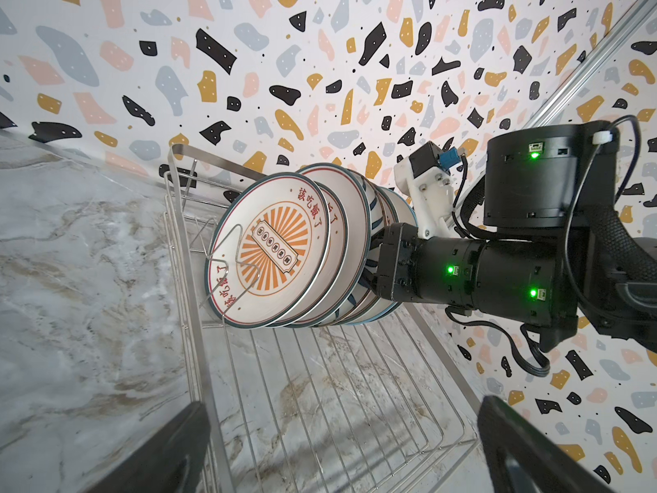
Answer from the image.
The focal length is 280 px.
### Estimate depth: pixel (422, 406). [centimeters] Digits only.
43.1

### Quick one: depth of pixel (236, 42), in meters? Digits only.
0.404

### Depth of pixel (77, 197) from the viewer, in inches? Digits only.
13.7

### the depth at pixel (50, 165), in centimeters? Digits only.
36.0

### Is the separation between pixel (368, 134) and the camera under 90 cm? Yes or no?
Yes

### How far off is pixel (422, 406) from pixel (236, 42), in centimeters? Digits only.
58.2

